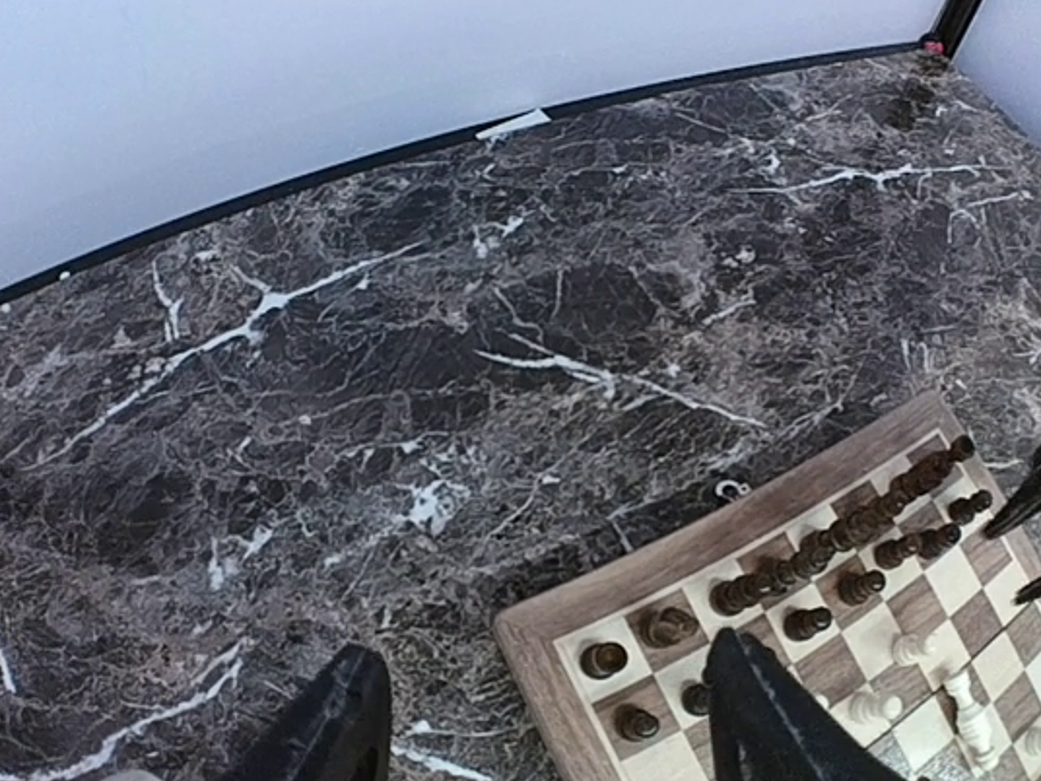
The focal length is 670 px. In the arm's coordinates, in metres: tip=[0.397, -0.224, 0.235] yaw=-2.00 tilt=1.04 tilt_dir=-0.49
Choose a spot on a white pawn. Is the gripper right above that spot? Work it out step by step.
White pawn: pixel (869, 706)
Spot straight below the gripper: (504, 712)
Error right in the image ≈ 0.170 m
Error up in the image ≈ -0.015 m
Image right, in the arm's axes = (cos(yaw), sin(yaw)) = (cos(-2.00), sin(-2.00)) = (-0.416, -0.909)
Image up, in the arm's axes = (-sin(yaw), cos(yaw)) = (0.909, -0.416)
Move = error right × image right + error up × image up = 0.170 × (-0.416, -0.909) + (-0.015) × (0.909, -0.416) = (-0.084, -0.148) m
Goal = tip + move = (0.397, -0.224) + (-0.084, -0.148) = (0.313, -0.372) m
Distance to move = √((-0.084)² + (-0.148)²) = 0.170 m
Lined up (within 0.02 m)? 0.170 ≥ 0.02, so no
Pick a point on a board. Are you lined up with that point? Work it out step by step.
Board: pixel (1024, 655)
Spot straight below the gripper: (504, 712)
Error right in the image ≈ 0.281 m
Error up in the image ≈ -0.010 m, ignoring height (the point only appears above the landing spot because of the viewpoint)
Image right, in the arm's axes = (cos(yaw), sin(yaw)) = (cos(-2.00), sin(-2.00)) = (-0.416, -0.909)
Image up, in the arm's axes = (-sin(yaw), cos(yaw)) = (0.909, -0.416)
Move = error right × image right + error up × image up = 0.281 × (-0.416, -0.909) + (-0.010) × (0.909, -0.416) = (-0.126, -0.251) m
Goal = tip + move = (0.397, -0.224) + (-0.126, -0.251) = (0.271, -0.475) m
Distance to move = √((-0.126)² + (-0.251)²) = 0.281 m
Lined up (within 0.02 m)? 0.281 ≥ 0.02, so no
